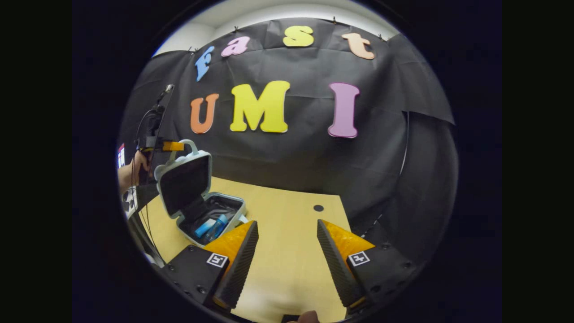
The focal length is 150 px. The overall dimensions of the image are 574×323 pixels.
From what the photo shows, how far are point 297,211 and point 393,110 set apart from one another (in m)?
0.877

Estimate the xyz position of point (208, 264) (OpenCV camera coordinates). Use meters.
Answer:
(-0.046, 0.061, 0.064)

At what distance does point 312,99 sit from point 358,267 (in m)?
0.822

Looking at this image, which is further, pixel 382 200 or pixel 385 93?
pixel 382 200

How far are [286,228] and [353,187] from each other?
52.3 cm

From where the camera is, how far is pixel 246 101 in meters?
0.742

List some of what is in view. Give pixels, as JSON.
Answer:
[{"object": "small pale-blue suitcase", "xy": [233, 215]}, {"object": "wooden table", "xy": [287, 259]}]

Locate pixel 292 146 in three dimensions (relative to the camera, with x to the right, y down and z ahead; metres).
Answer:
(0.048, -0.181, 0.801)

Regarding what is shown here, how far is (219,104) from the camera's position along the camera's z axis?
77.2 cm

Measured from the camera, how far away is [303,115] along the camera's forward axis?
2.392ft

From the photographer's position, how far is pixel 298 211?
28.16 inches

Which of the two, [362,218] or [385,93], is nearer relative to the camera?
[385,93]

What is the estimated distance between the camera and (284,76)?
0.656 m

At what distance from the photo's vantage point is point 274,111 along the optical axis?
0.752 m

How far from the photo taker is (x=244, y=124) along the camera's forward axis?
801 mm

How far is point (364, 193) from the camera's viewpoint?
861 millimetres

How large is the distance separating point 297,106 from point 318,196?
0.605m
